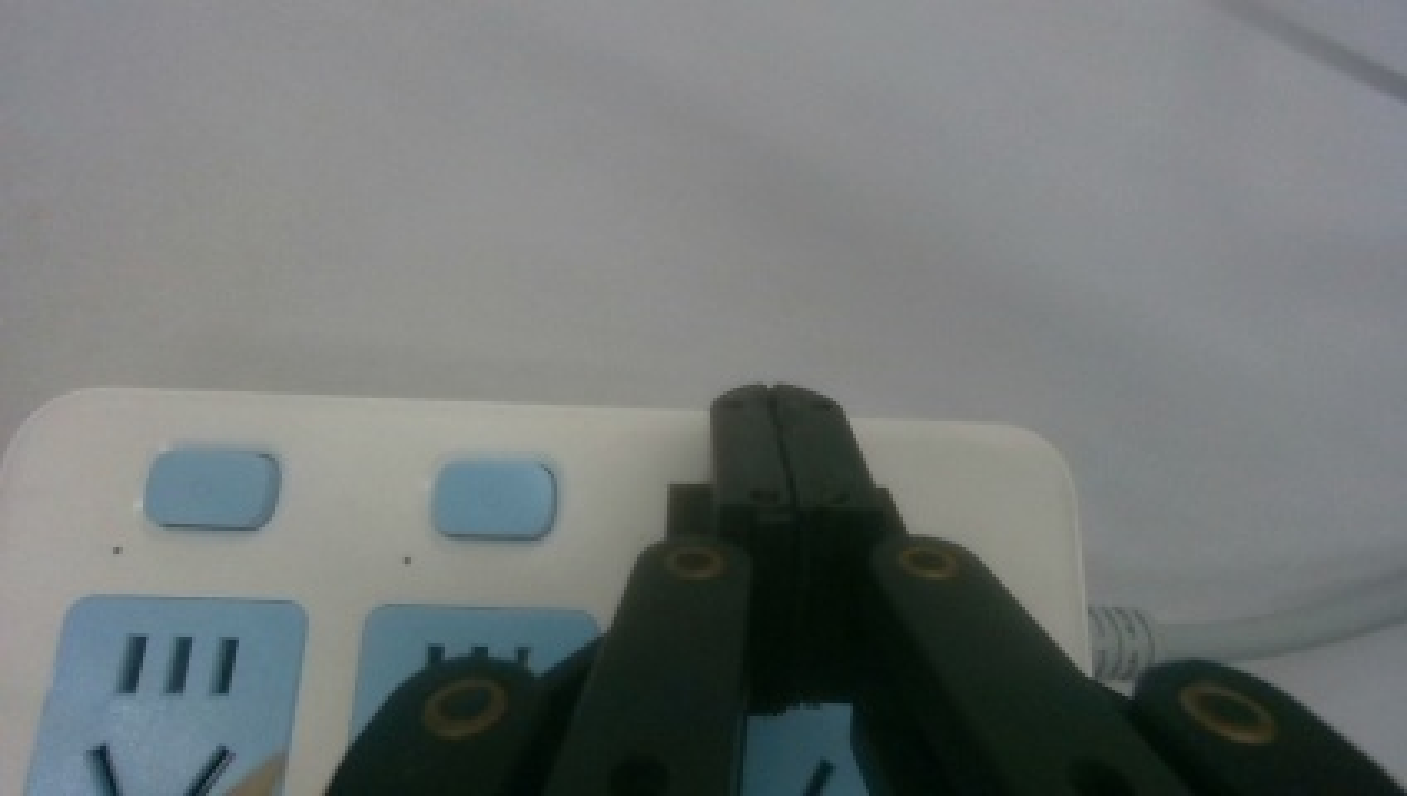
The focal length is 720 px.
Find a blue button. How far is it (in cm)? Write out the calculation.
Position in the image: (214, 485)
Edge pixels: (147, 489), (277, 489)
Span in the image = 277 - 147 = 130 px
True span ≈ 1.9 cm
Depth = focal length · true span / span in the image = 720 · 1.9 / 130 = 10.5 cm
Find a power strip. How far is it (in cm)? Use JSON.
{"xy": [383, 588], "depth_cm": 10.5}
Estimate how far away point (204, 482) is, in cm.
10.6
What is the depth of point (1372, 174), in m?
0.169
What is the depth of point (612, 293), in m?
0.150
